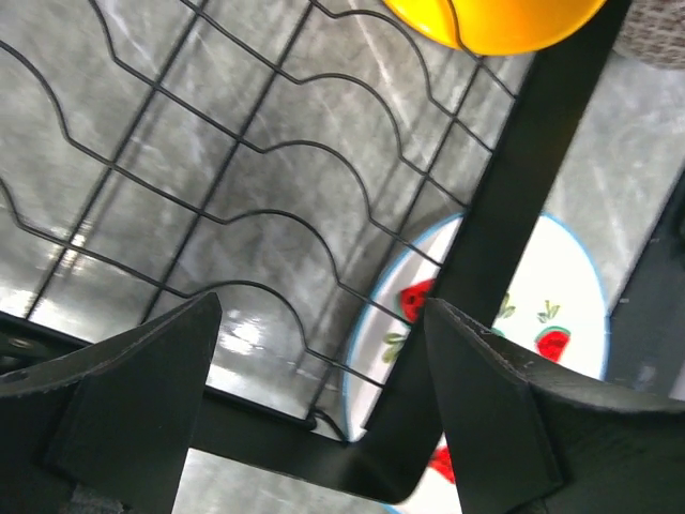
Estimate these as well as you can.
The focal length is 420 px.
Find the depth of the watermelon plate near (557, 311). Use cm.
approx. 29.1 cm

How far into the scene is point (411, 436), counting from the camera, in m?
approx. 0.226 m

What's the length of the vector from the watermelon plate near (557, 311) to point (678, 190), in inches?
approx. 6.8 in

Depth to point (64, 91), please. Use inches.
approx. 6.8 in

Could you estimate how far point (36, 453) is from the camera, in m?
approx. 0.062 m

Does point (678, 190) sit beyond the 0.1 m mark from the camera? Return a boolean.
true

